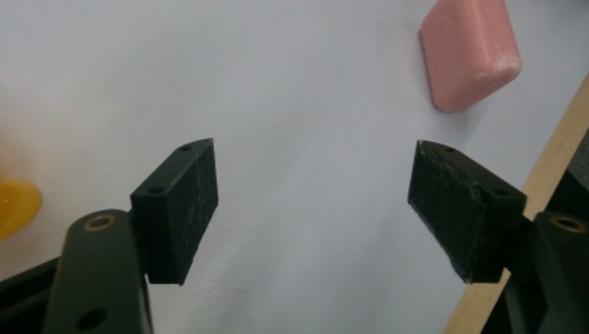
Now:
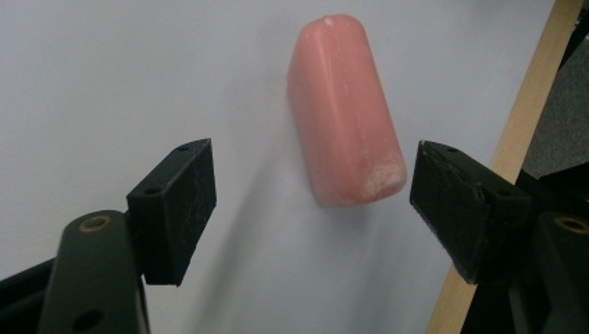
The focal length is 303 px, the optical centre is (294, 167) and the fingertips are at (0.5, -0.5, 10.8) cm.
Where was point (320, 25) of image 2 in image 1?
out of view
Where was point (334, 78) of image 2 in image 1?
[478, 2]
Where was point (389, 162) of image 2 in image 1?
[512, 53]
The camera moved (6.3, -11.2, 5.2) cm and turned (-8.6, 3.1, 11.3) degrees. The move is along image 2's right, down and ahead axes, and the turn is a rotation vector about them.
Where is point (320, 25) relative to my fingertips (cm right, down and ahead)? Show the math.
In image 1: out of view, so can't triangulate
Depth by eye ≈ 12.1 cm
Right of the camera = (x - centre x) * depth / focal length = (320 - 294) * 12.1 / 303 = 1.0 cm
Down from the camera = (y - centre y) * depth / focal length = (25 - 167) * 12.1 / 303 = -5.7 cm
From the fingertips = (right, down, depth) - fingertips = (1.0, -5.7, 12.1) - (0.5, -0.5, 10.8) = (0.5, -5.2, 1.3) cm
Would the fingertips close on that exact spot? no
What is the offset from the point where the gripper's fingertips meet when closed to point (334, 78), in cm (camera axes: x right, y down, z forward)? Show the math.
In image 1: (478, 2)
Lens distortion: small
Without the rotation = (478, 2) rotated by (8.6, -3.1, -11.3) degrees = (432, -92)
Disparity in y = -92 - 78 = -170 px
Pixels from centre = -92 - 167 = -259 px
Depth = (focal length * move down - pixels from centre * move ahead) / disparity = (303 * (-11.2) - (-259) * 5.2) / (-170) = (-3393.6 - (-1346.8)) / (-170) = -2046.8 / (-170) = 12.0 cm
Right of the camera = (x - centre x) * depth / focal length = (334 - 294) * 12.0 / 303 = 1.6 cm
Down from the camera = (y - centre y) * depth / focal length = (78 - 167) * 12.0 / 303 = -3.5 cm
From the fingertips = (right, down, depth) - fingertips = (1.6, -3.5, 12.0) - (0.5, -0.5, 10.8) = (1.1, -3.0, 1.2) cm
Would the fingertips close on that exact spot? no
